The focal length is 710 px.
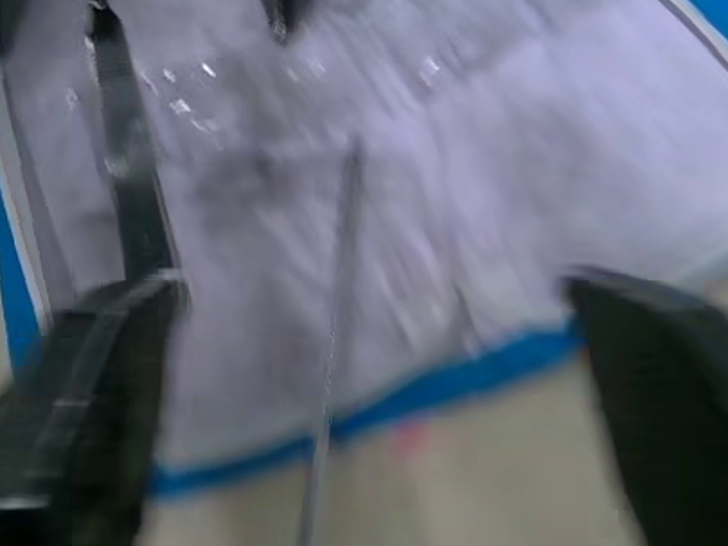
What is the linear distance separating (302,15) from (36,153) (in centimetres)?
8.5

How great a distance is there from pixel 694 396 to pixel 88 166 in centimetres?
13.7

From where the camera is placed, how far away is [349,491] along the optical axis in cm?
13.7

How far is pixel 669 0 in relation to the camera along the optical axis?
18.2 cm

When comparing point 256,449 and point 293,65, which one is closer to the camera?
point 256,449

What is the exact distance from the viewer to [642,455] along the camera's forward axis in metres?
0.084

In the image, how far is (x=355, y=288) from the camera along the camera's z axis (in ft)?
0.510

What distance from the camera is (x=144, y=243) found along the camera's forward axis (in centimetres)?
15.1

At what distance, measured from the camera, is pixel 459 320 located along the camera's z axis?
0.154 m

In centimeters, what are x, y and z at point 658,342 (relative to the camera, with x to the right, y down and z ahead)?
(3.2, 0.7, 7.9)

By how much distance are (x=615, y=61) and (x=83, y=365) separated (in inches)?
6.13

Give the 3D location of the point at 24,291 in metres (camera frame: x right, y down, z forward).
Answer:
(-0.073, 0.004, 0.144)

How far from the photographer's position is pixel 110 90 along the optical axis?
0.573 ft

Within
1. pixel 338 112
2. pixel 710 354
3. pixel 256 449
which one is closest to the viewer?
pixel 710 354

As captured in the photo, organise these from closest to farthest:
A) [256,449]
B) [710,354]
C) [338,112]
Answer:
1. [710,354]
2. [256,449]
3. [338,112]

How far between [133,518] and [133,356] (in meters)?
0.017

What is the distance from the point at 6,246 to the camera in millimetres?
149

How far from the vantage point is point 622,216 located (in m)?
0.161

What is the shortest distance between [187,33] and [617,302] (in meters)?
0.148

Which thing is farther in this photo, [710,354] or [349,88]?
[349,88]

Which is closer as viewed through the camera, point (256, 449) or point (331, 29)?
point (256, 449)

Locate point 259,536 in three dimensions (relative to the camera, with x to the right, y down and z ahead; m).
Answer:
(-0.019, 0.048, 0.129)

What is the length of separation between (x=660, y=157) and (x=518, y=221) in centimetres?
3.6
